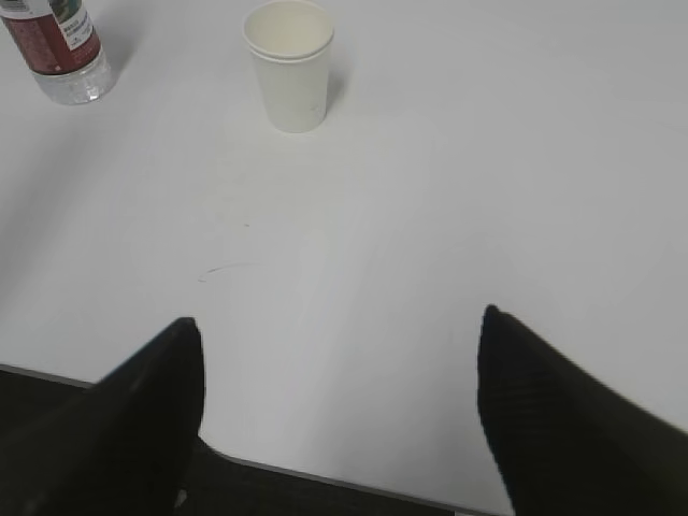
Q: If you cut the picture in two and binned the half without the bottle @ x=54, y=32, which half, left or right, did you bin?
A: left B: right
A: B
Q: Counting pixel columns from the left edge, does the bottle @ x=54, y=32 sit in a higher-numbered column than the cup?
A: no B: yes
A: A
